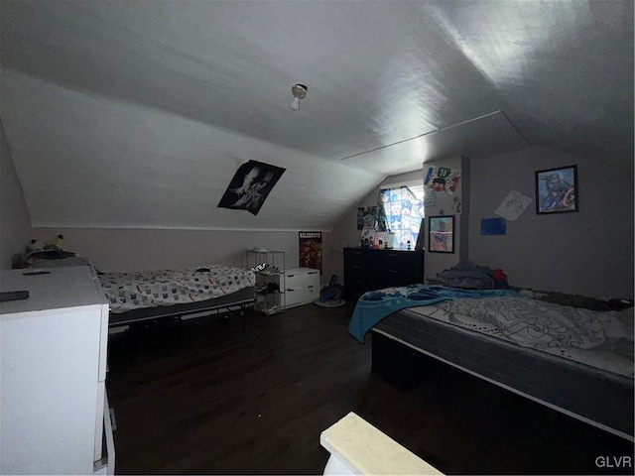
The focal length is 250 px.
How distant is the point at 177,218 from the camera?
11.5ft

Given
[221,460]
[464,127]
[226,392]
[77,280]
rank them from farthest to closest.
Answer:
[464,127] > [226,392] > [221,460] > [77,280]

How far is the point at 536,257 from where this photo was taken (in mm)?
2961

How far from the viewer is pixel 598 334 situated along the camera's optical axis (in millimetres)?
1333

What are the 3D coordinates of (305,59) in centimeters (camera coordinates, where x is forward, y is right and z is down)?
(150, -7, -106)

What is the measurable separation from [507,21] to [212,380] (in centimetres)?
291

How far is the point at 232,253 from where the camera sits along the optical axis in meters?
4.20

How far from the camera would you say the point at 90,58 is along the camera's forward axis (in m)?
1.53

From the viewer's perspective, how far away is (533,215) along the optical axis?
2.97 metres

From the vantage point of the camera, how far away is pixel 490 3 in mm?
994

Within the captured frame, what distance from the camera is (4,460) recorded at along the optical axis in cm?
66

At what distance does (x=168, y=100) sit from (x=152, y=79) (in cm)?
28

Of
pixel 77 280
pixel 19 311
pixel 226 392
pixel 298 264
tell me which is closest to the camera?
pixel 19 311

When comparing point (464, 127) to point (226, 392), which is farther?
point (464, 127)

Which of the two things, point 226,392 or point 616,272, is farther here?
point 616,272

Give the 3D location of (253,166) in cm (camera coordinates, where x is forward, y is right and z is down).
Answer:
(322, -82, -92)

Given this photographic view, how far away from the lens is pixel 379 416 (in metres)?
1.74

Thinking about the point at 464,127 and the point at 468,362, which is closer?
the point at 468,362

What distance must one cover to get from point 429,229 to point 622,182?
1879mm

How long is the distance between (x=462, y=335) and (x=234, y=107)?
2430mm

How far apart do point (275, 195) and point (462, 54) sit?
288 cm

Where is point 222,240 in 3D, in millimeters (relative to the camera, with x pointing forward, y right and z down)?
(4090, -1541, 40)

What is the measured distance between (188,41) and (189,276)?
2439 millimetres
